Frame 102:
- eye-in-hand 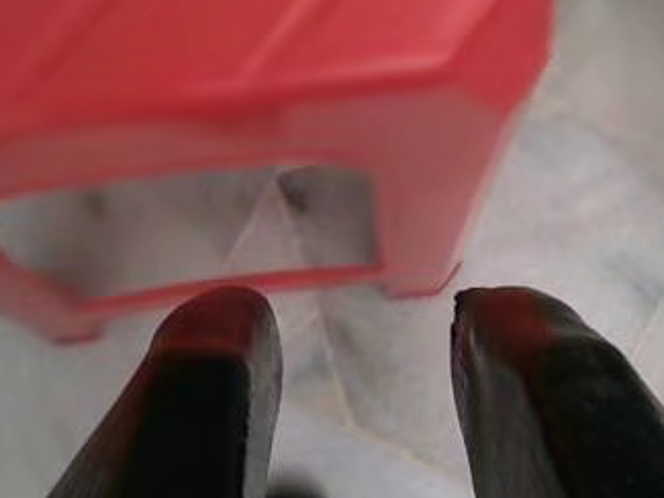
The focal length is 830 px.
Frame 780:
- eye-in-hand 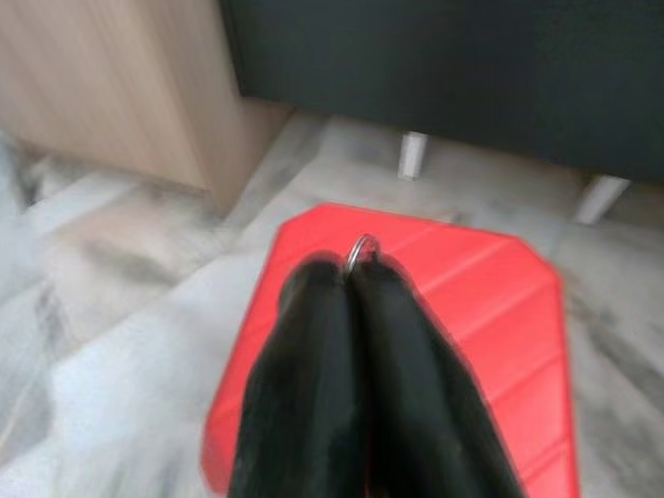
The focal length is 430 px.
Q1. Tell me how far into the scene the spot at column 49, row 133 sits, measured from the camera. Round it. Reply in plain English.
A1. The camera's distance to the spot at column 49, row 133 comes out to 92 centimeters.

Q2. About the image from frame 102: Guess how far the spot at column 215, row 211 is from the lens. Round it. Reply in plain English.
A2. The range from the camera to the spot at column 215, row 211 is 67 centimeters.

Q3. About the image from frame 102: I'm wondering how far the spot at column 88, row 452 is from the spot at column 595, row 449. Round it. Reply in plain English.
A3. Measured in 3D, the distance from the spot at column 595, row 449 to the spot at column 88, row 452 is 4 centimeters.

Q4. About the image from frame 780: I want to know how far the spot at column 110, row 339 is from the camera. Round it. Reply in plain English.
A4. From the lens, the spot at column 110, row 339 is about 81 centimeters away.

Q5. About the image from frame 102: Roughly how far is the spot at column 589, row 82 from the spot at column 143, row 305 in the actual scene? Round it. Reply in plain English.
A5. Between the spot at column 589, row 82 and the spot at column 143, row 305, the distance is 41 centimeters.

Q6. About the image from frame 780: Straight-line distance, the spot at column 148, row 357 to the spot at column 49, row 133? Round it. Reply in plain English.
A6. Between the spot at column 148, row 357 and the spot at column 49, row 133, the distance is 55 centimeters.

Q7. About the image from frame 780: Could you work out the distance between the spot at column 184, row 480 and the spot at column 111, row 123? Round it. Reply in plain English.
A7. Straight-line distance, the spot at column 184, row 480 to the spot at column 111, row 123: 66 centimeters.

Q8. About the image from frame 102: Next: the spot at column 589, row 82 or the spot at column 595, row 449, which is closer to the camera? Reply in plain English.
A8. Between the spot at column 589, row 82 and the spot at column 595, row 449, the one closer to the camera is the spot at column 595, row 449.

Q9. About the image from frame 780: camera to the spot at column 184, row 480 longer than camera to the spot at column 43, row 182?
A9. no

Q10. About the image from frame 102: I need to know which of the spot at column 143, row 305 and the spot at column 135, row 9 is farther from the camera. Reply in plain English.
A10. Depth comparison of the spot at column 143, row 305 and the spot at column 135, row 9: the farther is the spot at column 143, row 305.

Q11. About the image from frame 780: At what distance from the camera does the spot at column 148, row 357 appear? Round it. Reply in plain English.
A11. The camera depth at the spot at column 148, row 357 is 79 centimeters.

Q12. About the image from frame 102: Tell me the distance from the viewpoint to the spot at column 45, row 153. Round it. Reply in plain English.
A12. The estimated depth of the spot at column 45, row 153 from the camera is 24 centimeters.

